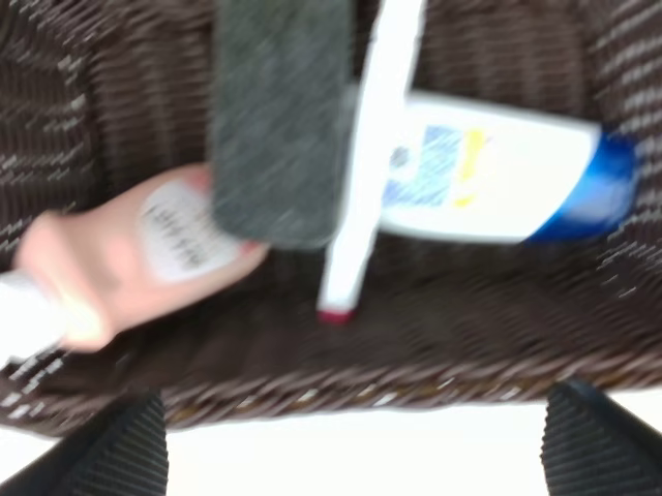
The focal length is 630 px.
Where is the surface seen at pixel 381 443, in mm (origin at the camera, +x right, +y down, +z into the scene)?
(21, 90, 295)

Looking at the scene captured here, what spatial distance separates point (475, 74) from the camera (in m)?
0.30

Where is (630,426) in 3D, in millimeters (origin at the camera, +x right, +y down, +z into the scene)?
(46, 27, 98)

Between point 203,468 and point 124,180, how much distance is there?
14.0 cm

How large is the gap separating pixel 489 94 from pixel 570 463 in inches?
8.66

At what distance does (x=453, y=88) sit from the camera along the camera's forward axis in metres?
0.30

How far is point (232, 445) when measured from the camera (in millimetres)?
295

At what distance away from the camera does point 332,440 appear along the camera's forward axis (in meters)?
0.29

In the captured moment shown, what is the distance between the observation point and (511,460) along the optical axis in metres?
0.30

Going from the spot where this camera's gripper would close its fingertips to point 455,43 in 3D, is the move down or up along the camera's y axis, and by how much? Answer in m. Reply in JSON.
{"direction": "up", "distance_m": 0.127}

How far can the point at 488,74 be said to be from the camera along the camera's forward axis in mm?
297

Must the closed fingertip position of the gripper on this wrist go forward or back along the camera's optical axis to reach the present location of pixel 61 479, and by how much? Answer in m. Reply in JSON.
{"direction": "back", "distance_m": 0.037}

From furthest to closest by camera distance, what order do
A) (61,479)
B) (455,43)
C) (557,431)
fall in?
(455,43), (557,431), (61,479)

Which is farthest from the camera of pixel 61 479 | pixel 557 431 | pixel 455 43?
pixel 455 43

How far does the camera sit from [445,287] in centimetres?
30.0

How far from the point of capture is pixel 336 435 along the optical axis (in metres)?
0.29

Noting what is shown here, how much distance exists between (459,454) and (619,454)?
0.701 feet

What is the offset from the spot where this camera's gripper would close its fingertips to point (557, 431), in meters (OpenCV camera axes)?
(0.037, 0.003, -0.008)

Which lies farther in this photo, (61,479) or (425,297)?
(425,297)

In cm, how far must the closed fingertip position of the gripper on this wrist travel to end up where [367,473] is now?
18.9

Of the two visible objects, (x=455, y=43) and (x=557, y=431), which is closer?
(x=557, y=431)

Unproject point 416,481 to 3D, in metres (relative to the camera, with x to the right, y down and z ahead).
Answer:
(0.038, 0.109, 0.298)

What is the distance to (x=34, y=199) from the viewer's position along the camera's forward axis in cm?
26.5

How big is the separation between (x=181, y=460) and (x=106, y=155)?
14.6cm

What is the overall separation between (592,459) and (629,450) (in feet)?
0.04

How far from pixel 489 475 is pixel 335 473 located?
0.07 metres

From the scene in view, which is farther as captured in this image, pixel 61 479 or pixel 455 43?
pixel 455 43
